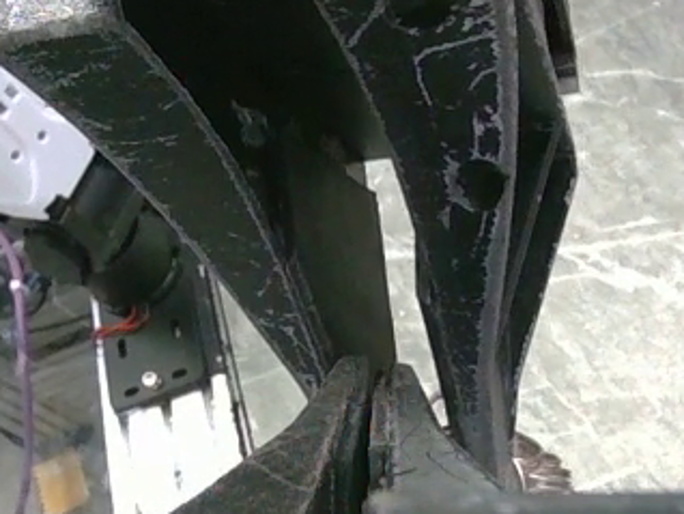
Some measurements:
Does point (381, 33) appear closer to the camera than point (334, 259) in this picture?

Yes.

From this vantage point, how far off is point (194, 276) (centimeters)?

61.0 cm.

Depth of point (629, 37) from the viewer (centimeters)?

61.7 cm.

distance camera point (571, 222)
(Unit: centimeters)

55.6 cm.

